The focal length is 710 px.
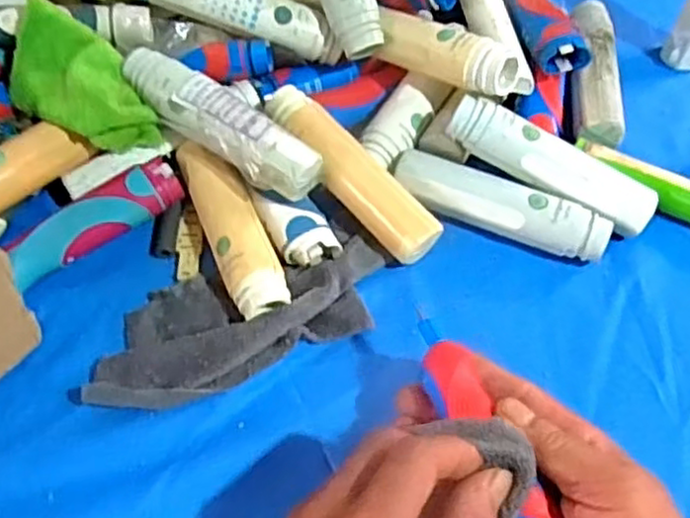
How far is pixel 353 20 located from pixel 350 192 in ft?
0.39

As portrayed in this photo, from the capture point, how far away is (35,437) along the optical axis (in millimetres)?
387

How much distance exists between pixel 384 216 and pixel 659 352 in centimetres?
18.2

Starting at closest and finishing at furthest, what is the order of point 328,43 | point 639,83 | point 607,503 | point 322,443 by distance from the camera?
1. point 607,503
2. point 322,443
3. point 328,43
4. point 639,83

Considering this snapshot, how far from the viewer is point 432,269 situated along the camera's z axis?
44.5 cm

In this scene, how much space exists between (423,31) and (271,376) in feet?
0.80

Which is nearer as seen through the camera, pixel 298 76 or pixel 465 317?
pixel 465 317

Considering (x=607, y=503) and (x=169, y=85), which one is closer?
(x=607, y=503)

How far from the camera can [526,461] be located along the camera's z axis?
31.2cm

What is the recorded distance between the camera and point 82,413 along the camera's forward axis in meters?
0.39

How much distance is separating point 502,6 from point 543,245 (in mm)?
187

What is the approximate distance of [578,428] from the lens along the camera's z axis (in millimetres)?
341

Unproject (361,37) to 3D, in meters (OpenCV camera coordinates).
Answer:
(0.011, -0.148, 0.472)

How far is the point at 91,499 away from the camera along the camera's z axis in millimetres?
369

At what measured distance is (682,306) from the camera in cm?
43.7

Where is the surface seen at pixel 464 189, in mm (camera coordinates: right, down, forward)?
(76, -44, 452)

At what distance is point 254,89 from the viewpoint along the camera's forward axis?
0.49 metres

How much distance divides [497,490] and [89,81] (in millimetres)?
332

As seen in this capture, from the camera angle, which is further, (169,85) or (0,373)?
(169,85)

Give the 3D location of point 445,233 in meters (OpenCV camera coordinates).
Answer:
(0.065, -0.016, 0.459)

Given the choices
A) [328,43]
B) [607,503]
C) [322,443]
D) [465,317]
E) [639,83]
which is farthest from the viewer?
[639,83]

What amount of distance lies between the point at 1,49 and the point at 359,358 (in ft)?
1.03

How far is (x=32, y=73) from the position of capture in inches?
17.64
